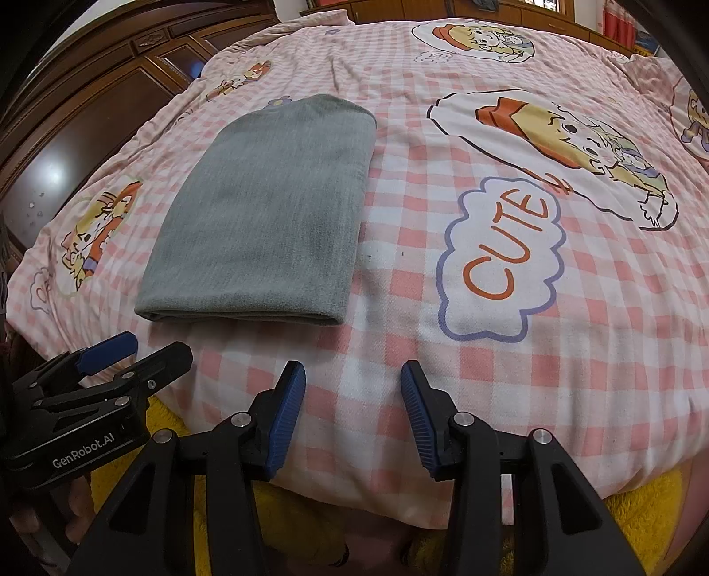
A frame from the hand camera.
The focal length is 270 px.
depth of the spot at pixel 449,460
6.6 centimetres or so.

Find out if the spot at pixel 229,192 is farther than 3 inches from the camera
yes

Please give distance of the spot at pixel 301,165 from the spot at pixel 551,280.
Around 16.8 centimetres, point to point.

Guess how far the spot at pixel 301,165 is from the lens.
I'd say 16.4 centimetres.

